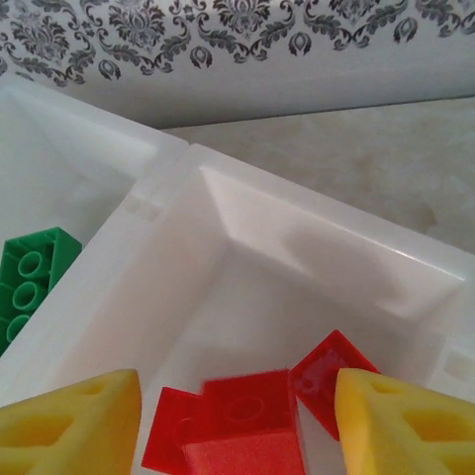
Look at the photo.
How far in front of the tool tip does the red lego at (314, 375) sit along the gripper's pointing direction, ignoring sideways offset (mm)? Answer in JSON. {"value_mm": 50}
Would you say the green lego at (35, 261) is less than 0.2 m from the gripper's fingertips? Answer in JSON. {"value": true}
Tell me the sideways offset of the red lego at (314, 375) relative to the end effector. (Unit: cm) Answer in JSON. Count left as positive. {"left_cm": -3.1}
